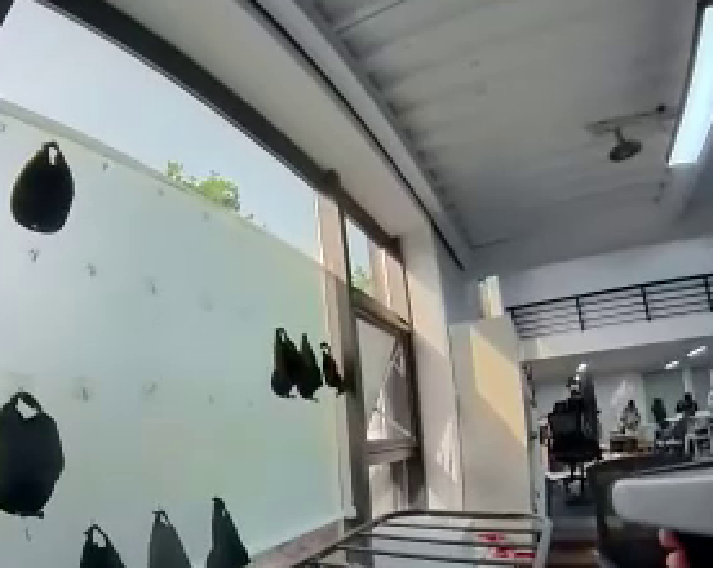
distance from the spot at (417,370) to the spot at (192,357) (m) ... 1.8
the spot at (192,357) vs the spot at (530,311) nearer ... spot at (192,357)
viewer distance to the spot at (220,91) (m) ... 1.6
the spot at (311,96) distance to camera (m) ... 1.7
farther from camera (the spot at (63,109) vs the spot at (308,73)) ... spot at (308,73)
